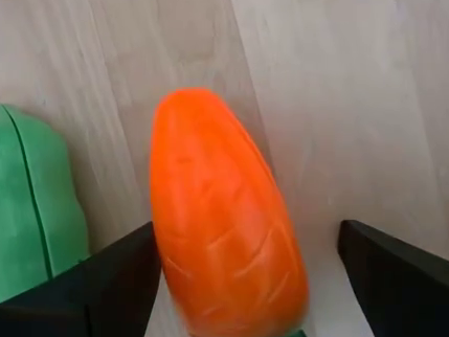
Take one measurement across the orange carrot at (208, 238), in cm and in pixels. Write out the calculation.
Physical span ≈ 3.4 cm
Opposite edges: (159, 253), (288, 215)
Apparent span = √((288 − 159)² + (253 − 215)²) = 134 px
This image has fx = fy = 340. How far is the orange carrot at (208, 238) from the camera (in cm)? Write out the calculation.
Depth = focal length × physical span ÷ apparent span = 340 × 3.4 ÷ 134 = 8.6 cm
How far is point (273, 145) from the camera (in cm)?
10.3
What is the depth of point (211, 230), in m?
0.079
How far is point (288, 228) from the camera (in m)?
0.082
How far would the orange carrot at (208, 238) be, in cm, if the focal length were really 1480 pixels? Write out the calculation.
Depth = focal length × physical span ÷ apparent span = 1480 × 3.4 ÷ 134 = 37.6 cm
